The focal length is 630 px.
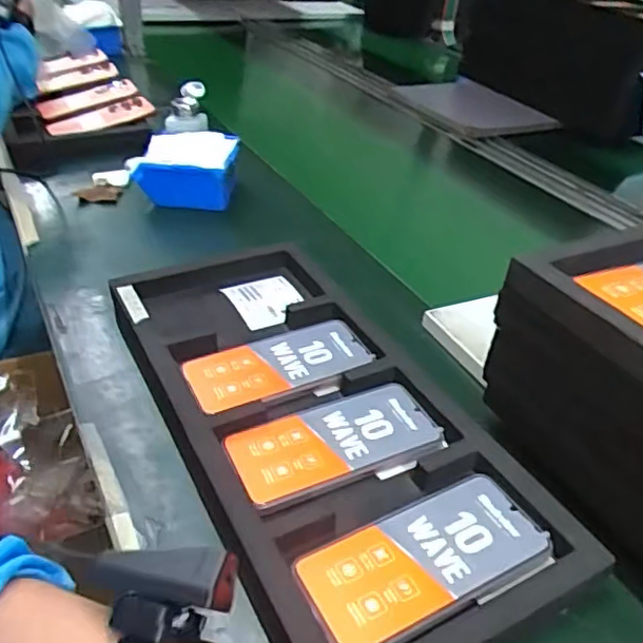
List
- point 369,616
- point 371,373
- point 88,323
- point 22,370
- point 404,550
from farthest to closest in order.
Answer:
point 22,370, point 88,323, point 371,373, point 404,550, point 369,616

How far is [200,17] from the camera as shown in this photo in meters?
1.827

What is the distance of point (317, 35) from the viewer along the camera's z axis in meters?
1.973

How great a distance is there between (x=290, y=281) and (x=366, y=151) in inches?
36.81

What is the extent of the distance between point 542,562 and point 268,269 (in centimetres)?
42.9

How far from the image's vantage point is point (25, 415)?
2.993ft

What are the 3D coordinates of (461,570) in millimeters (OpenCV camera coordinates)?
(94, 168, 424)

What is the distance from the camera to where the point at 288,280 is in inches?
28.76

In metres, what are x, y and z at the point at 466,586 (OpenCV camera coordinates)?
(0.096, 0.175, 0.415)

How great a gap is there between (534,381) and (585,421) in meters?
0.047

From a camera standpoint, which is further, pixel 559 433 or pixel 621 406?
pixel 559 433

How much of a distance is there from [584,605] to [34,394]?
0.800 m

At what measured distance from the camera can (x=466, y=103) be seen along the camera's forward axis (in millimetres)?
1482

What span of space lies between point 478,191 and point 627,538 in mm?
1034

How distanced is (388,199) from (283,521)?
1254 mm

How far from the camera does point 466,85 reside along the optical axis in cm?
147.9

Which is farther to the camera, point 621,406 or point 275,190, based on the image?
point 275,190

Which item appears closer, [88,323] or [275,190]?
[88,323]

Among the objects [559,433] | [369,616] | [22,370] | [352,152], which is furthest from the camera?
[352,152]

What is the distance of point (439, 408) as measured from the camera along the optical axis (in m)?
0.542

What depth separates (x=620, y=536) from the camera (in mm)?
464

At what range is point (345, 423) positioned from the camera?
0.533 m

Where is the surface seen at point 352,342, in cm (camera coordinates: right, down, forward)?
(3.1, 2.0, 62.4)
